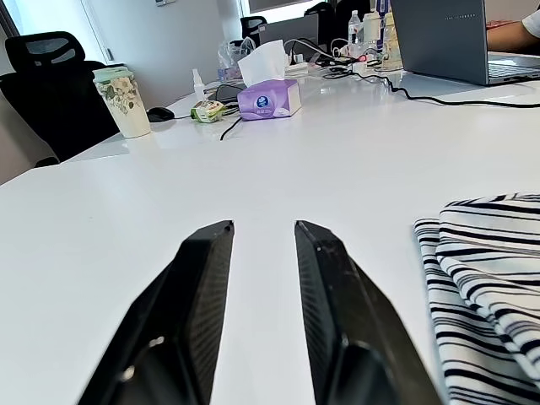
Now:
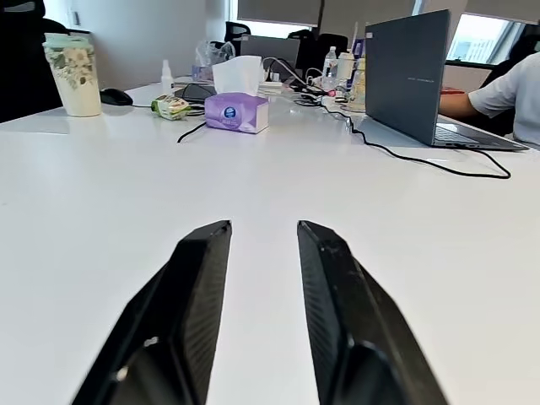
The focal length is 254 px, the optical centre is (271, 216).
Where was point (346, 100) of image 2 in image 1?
[379, 62]
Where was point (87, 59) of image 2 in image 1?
[130, 85]
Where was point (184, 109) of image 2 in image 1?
[220, 110]
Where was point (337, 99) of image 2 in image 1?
[370, 62]
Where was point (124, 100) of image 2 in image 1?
[167, 115]
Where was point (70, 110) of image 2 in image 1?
[126, 133]
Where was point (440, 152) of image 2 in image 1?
[498, 89]
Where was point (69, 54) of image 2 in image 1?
[116, 84]
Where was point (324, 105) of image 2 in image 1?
[356, 72]
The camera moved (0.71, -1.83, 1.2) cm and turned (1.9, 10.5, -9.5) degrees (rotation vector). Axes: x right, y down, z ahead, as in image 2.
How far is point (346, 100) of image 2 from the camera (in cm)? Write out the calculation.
In image 1: (379, 62)
Lens distortion: small
With the camera's turn undone = (379, 62) rotated by (-1.9, -10.5, 9.5) degrees = (347, 97)
Parallax in y = 97 - 100 = -3 px, too small to triangulate
Depth ≈ 108.6 cm
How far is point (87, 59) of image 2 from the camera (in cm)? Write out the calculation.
In image 1: (130, 85)
Lens distortion: small
With the camera's turn undone = (130, 85) rotated by (-1.9, -10.5, 9.5) degrees = (92, 53)
Parallax in y = 53 - 59 = -6 px, too small to triangulate
Depth ≈ 53.4 cm
